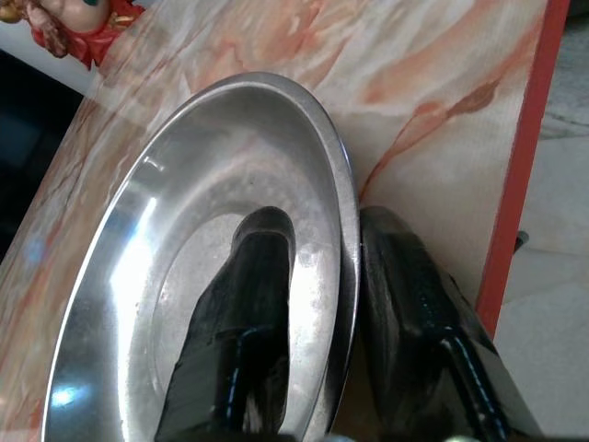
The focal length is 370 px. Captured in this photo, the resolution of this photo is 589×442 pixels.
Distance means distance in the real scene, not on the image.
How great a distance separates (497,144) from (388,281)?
68mm

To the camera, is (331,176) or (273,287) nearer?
(273,287)

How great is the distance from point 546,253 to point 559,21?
2.825 ft

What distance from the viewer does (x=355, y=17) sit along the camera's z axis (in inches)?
7.51

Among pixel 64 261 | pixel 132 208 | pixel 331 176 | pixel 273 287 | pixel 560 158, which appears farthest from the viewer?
pixel 560 158

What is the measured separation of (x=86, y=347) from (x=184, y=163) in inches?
4.49

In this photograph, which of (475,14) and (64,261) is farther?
(64,261)

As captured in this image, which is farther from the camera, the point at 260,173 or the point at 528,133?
the point at 260,173

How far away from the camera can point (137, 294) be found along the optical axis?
209mm

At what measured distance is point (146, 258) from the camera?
212 millimetres

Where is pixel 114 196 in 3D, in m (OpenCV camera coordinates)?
(-0.105, -0.012, 0.213)

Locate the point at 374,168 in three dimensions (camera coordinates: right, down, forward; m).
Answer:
(0.030, -0.019, 0.140)

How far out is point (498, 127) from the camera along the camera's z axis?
11.2cm

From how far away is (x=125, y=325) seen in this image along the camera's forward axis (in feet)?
0.673

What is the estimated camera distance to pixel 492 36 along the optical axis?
12.6cm

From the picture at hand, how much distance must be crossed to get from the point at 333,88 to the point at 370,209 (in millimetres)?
98

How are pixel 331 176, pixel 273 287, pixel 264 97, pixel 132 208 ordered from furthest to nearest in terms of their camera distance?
pixel 132 208 > pixel 264 97 > pixel 331 176 > pixel 273 287

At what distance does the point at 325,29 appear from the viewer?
20.7 cm

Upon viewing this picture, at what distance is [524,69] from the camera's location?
0.371 feet

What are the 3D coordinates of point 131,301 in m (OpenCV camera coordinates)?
(-0.093, 0.048, 0.209)

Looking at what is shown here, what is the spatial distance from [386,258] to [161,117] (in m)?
0.342

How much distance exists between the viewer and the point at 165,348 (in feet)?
0.594

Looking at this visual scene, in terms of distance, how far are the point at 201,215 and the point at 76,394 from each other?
0.364ft
